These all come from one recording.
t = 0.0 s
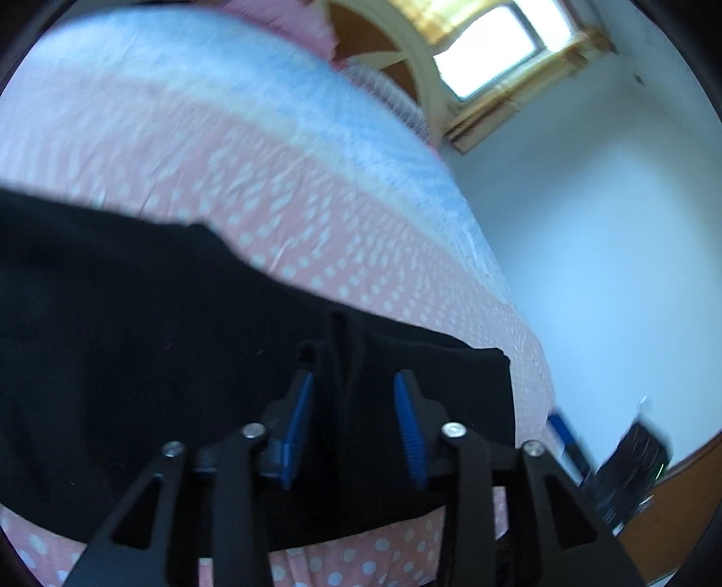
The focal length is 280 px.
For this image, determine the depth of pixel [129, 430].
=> 77 mm.
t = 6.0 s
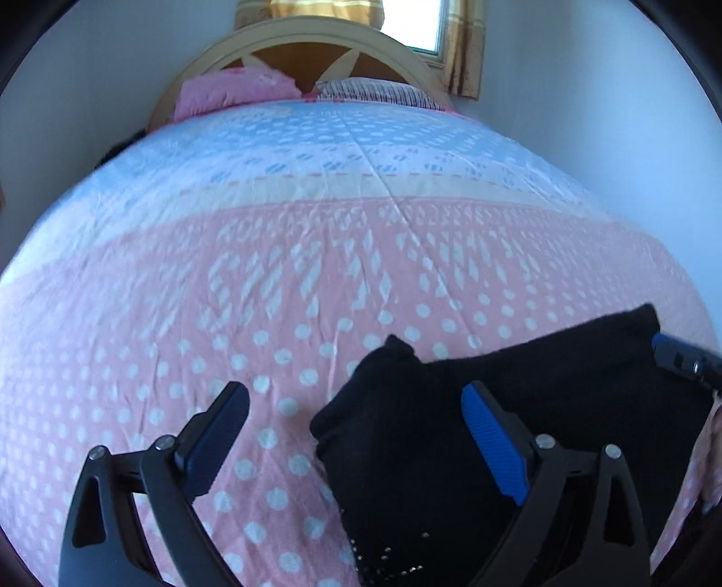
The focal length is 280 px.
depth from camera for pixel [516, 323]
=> Approximately 179 mm.
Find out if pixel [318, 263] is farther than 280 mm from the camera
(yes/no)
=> no
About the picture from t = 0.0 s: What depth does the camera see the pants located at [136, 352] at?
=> Depth: 93 mm.
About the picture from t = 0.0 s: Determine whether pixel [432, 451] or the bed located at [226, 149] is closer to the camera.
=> Pretty sure it's pixel [432, 451].
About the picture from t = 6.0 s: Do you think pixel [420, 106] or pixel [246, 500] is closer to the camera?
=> The nearer one is pixel [246, 500].
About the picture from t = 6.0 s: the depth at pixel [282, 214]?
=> It's roughly 263 mm from the lens.
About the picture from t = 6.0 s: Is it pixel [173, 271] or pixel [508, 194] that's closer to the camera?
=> The closer one is pixel [173, 271].
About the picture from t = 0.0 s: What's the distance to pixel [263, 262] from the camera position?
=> Somewhere near 183 mm.
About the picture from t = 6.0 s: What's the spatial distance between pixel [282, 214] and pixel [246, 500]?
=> Close to 248 mm.
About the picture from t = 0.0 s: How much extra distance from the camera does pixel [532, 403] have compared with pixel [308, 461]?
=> 301 mm more distance.
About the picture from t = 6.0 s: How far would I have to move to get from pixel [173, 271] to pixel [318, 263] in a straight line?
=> Somewhere around 130 mm.
